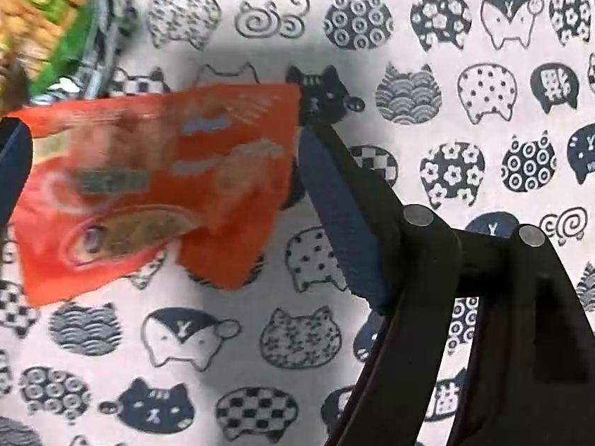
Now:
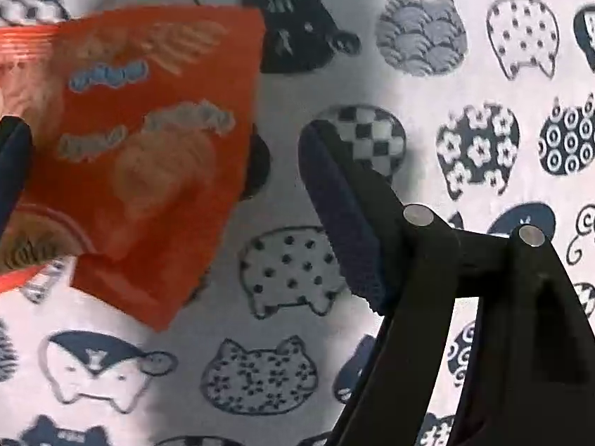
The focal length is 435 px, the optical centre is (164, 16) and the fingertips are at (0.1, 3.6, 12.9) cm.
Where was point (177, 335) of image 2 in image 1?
[242, 306]
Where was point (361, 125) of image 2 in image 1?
[366, 159]
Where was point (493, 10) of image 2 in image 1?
[463, 75]
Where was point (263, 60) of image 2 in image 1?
[300, 117]
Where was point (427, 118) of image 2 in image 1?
[412, 153]
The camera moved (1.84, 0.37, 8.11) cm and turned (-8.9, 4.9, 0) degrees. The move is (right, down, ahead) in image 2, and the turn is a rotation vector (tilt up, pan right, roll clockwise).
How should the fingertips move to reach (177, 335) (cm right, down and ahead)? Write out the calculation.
Same point in image 1: (242, 306)
Lens distortion: large, but it mostly cancels out here
Corrected for the turn = (242, 306) rotated by (8.9, -4.9, 0) degrees = (199, 214)
Disparity in y = 214 - 335 = -121 px
Pixels from centre = 214 - 16 = 198 px
Depth = (focal length * move down - pixels from centre * move ahead) / disparity = (435 * 0.37 - 198 * 8.11) / (-121) = (160.95 - 1605.78) / (-121) = -1444.83 / (-121) = 11.9 cm
Right of the camera: about 0.5 cm
Down from the camera: about 10.9 cm
From the fingertips = (right, down, depth) - fingertips = (0.5, 10.9, 11.9) - (0.1, 3.6, 12.9) = (0.4, 7.3, -1.0) cm
Between the fingers? no
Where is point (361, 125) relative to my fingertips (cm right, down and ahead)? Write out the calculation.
Same point in image 1: (366, 159)
Lens distortion: too large to triangulate
Estimated depth: about 13.9 cm
Right of the camera: about 7.0 cm
Down from the camera: about 3.9 cm
From the fingertips = (right, down, depth) - fingertips = (7.0, 3.9, 13.9) - (0.1, 3.6, 12.9) = (6.9, 0.3, 1.0) cm
Between the fingers? no
